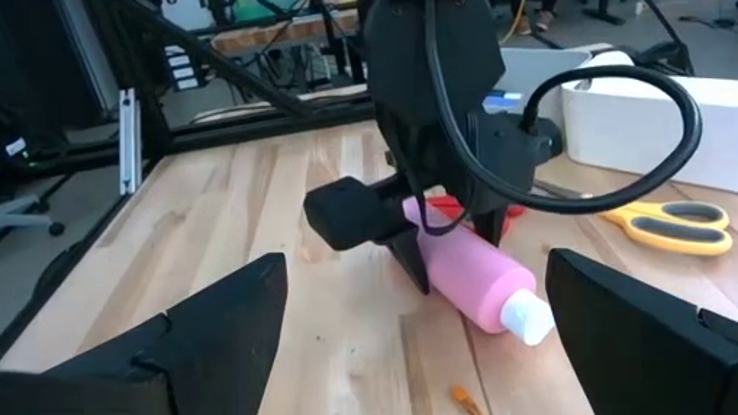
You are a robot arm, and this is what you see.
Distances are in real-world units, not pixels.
The estimated distance from pixel column 271, row 309 to pixel column 299, row 308 is 288 millimetres.
The straight-line distance between pixel column 145, row 293 and pixel column 442, row 32 is 352 millimetres.
In the real scene, pixel column 486, row 22 and pixel column 603, row 245 are separated by 242 millimetres, point to point.
Of pixel column 271, row 309 and pixel column 486, row 22, the one nearer the lens is pixel column 271, row 309.
